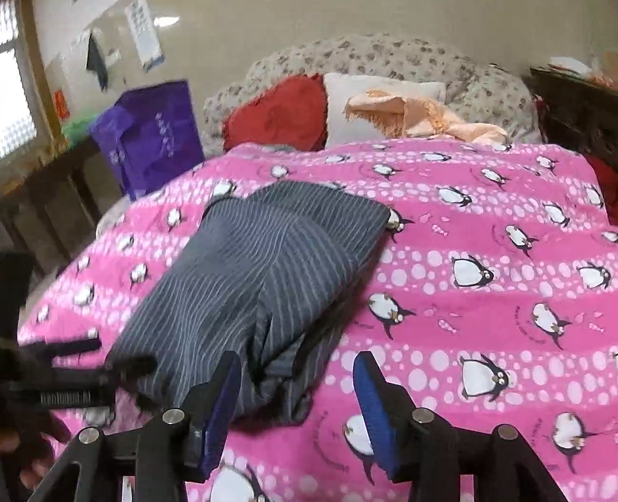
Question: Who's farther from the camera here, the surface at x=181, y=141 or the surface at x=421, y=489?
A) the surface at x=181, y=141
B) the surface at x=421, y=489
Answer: A

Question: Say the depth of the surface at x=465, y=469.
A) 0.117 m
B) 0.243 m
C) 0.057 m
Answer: C

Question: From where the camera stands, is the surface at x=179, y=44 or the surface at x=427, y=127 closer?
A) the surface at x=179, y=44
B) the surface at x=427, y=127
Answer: B

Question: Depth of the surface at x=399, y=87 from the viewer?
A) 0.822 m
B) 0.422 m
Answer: A

